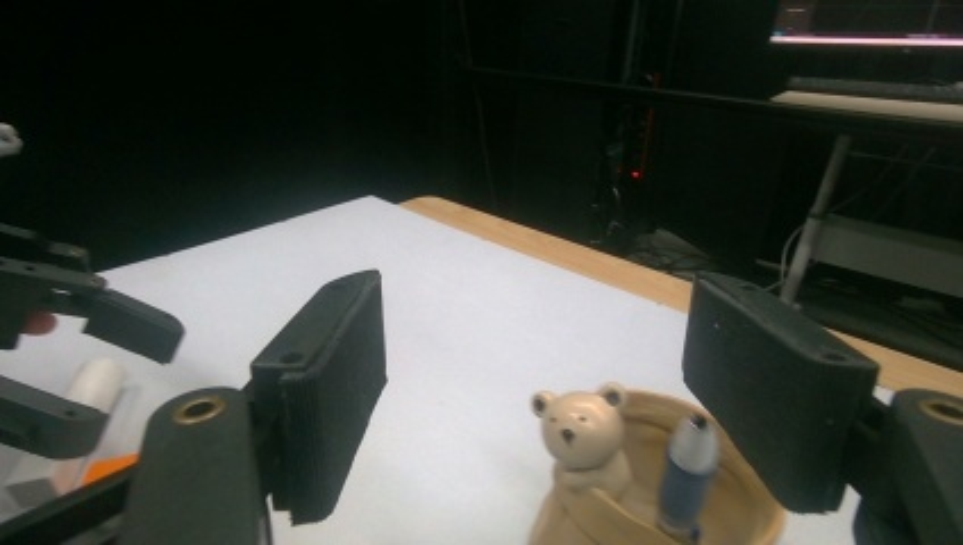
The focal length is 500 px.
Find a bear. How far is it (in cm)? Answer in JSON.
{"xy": [582, 425], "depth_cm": 16.1}
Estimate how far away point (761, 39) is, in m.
1.665
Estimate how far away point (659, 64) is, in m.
1.897
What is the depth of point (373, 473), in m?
0.263
